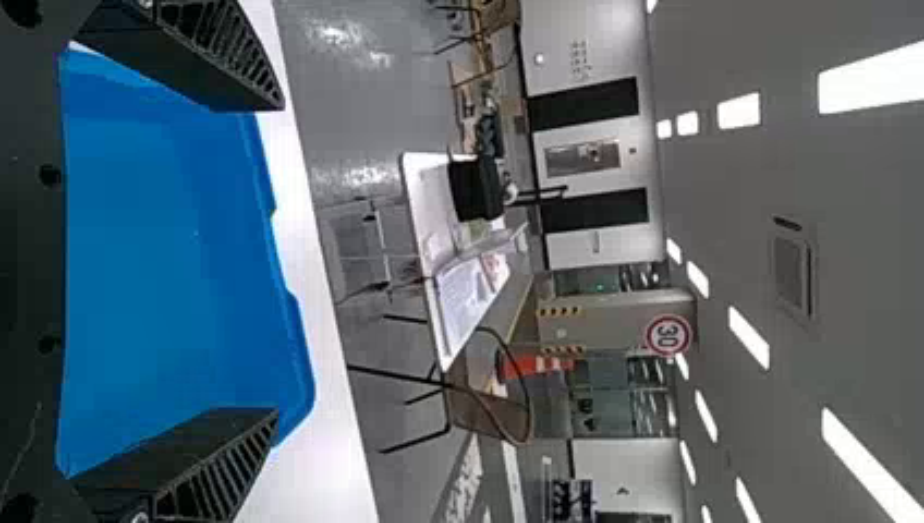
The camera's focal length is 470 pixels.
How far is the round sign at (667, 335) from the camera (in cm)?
470.0
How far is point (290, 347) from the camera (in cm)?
46.3
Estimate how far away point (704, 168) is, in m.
6.287
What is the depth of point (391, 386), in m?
2.584
